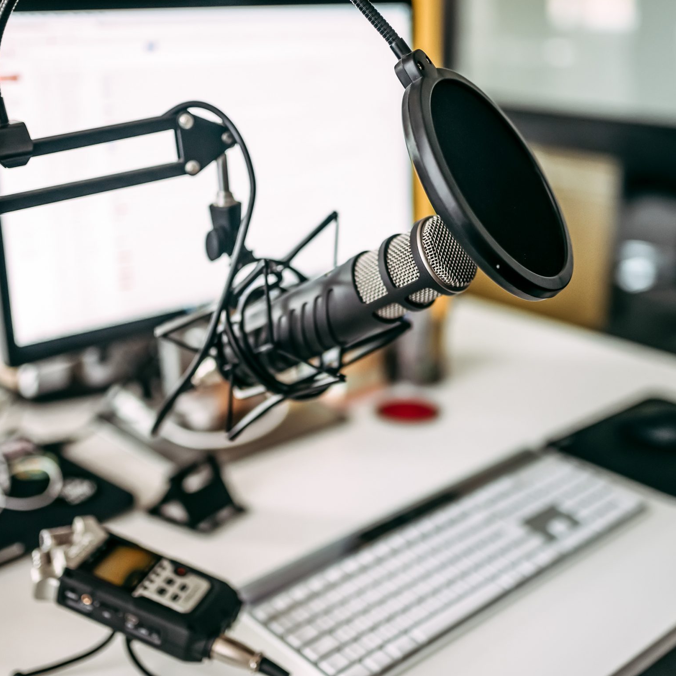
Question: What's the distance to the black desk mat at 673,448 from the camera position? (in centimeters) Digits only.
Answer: 126.4

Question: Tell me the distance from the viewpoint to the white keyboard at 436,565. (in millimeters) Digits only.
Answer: 1067

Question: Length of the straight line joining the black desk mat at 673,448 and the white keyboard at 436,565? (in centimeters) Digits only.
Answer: 31.5

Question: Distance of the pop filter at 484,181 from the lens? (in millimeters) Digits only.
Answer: 808

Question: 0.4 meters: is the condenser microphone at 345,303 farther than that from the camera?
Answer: Yes.

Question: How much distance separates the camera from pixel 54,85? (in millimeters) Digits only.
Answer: 1092

